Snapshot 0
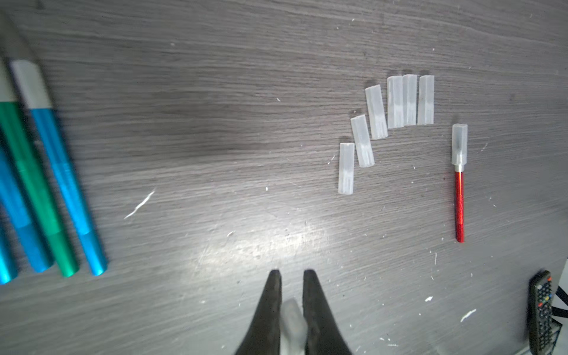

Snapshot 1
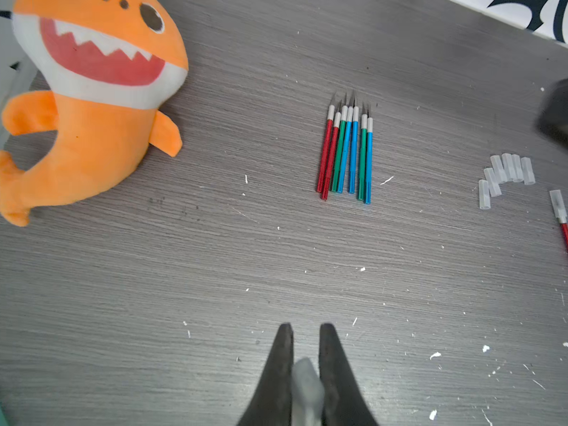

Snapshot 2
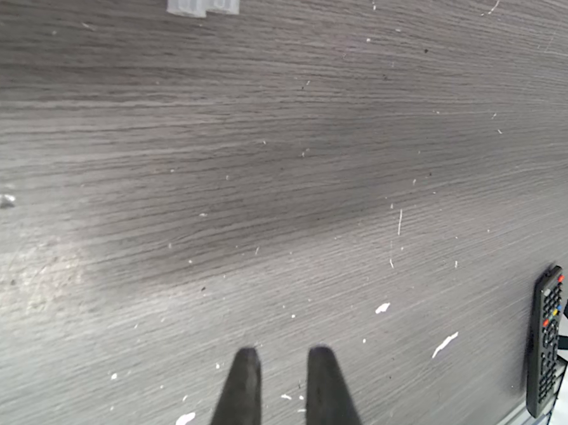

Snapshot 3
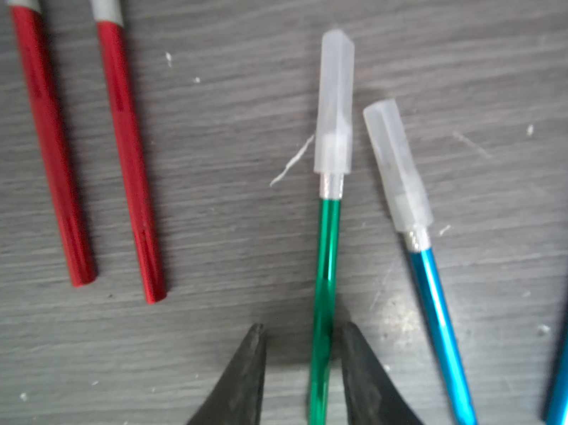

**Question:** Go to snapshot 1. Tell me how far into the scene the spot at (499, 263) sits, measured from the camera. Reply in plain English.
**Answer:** The spot at (499, 263) is at a depth of 31.3 centimeters.

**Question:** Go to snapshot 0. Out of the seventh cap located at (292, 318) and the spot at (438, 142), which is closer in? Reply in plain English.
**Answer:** In the comparison between the seventh cap located at (292, 318) and the spot at (438, 142), the closer to the camera is the seventh cap located at (292, 318).

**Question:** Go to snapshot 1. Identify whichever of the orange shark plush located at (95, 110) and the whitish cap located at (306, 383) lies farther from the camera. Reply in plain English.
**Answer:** In terms of distance to the camera, between the orange shark plush located at (95, 110) and the whitish cap located at (306, 383) the larger belongs to the orange shark plush.

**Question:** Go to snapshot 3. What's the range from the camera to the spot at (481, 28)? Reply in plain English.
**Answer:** The image puts the spot at (481, 28) at a depth of 7.1 centimeters.

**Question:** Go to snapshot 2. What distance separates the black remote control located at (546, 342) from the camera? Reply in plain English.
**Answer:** The black remote control located at (546, 342) sits 49.2 centimeters from the camera.

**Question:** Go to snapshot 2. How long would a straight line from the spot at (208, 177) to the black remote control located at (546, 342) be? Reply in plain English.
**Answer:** The spot at (208, 177) and the black remote control located at (546, 342) are 46.9 centimeters apart.

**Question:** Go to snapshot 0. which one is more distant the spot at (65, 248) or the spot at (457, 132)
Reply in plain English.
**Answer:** Of the spot at (65, 248) and the spot at (457, 132), the camera is farther from the spot at (457, 132).

